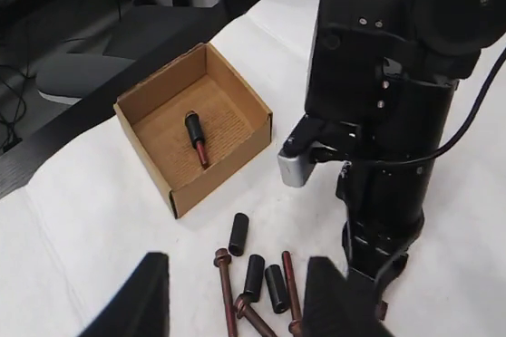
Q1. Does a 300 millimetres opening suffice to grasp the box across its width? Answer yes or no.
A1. yes

